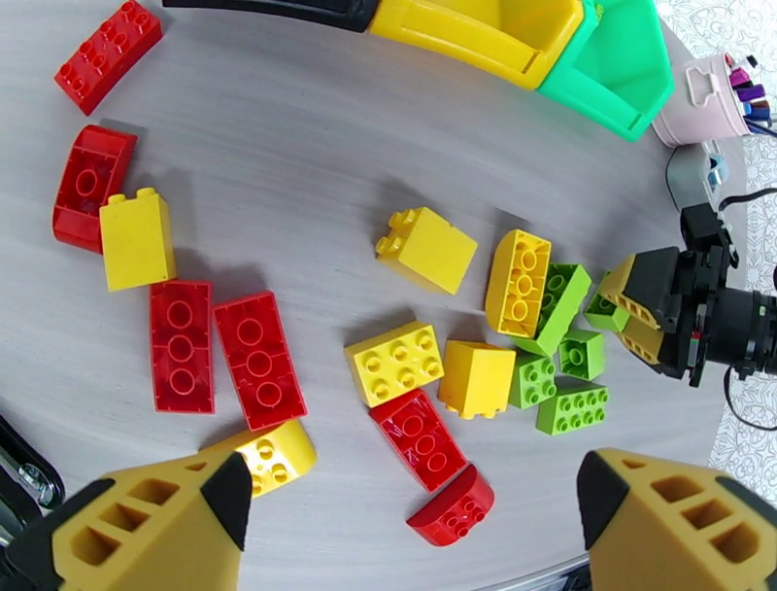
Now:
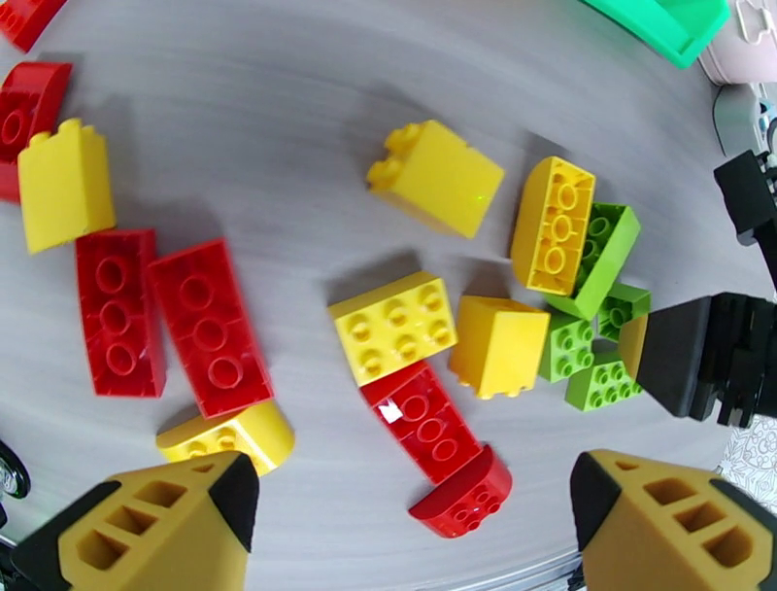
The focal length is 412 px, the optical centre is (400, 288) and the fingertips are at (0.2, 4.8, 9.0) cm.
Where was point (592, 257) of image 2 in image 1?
[550, 306]
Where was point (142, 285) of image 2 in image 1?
[207, 323]
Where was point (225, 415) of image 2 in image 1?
[267, 428]
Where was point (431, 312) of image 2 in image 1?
[425, 350]
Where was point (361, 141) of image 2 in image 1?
[371, 220]
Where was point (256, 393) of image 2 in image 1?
[292, 411]
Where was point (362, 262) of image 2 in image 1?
[372, 314]
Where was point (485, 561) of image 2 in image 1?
[471, 576]
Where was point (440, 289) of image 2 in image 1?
[431, 333]
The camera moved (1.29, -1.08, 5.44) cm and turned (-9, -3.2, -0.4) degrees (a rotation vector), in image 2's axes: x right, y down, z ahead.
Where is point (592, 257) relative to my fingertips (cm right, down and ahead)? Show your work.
In image 1: (550, 306)
Lens distortion: too large to triangulate
Depth by eye ≈ 20.0 cm
Right of the camera ≈ 10.2 cm
Down from the camera ≈ -1.7 cm
From the fingertips = (right, down, depth) - fingertips = (10.2, -1.7, 20.0) - (0.2, 4.8, 9.0) = (10.0, -6.5, 11.0) cm
Would the fingertips close on that exact spot? no
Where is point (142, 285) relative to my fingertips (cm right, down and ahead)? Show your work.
In image 1: (207, 323)
Lens distortion: too large to triangulate
Depth by eye ≈ 12.4 cm
Right of the camera ≈ -9.3 cm
Down from the camera ≈ -0.1 cm
From the fingertips = (right, down, depth) - fingertips = (-9.3, -0.1, 12.4) - (0.2, 4.8, 9.0) = (-9.5, -4.9, 3.4) cm
Would the fingertips close on that exact spot? no
